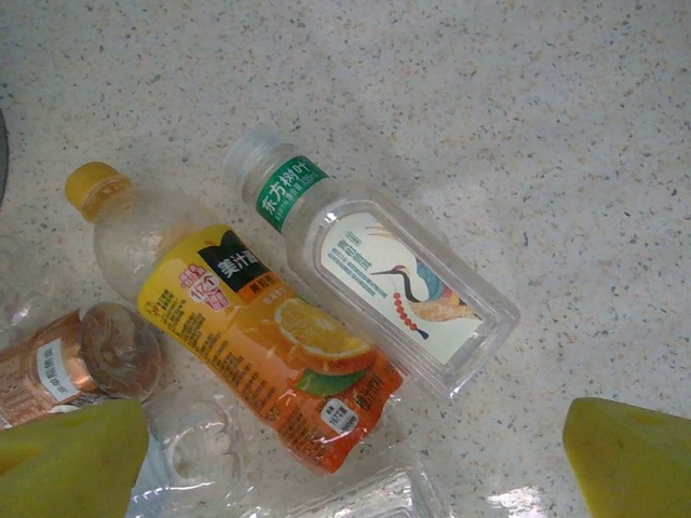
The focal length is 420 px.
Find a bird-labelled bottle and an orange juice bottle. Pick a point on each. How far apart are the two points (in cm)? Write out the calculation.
Bird-labelled bottle: pixel (380, 270), depth: about 18.7 cm
Orange juice bottle: pixel (313, 380), depth: about 18.2 cm
Gap in the image plane: about 5.6 cm
Depth gap = 18.7 - 18.2 = 0.5 cm
Distance = sqrt(gap in the image plane^2 + depth gap^2) = sqrt(5.6^2 + 0.5^2) = 5.6 cm
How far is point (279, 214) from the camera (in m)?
0.210
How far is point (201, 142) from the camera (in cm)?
26.7
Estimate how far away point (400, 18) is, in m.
0.264
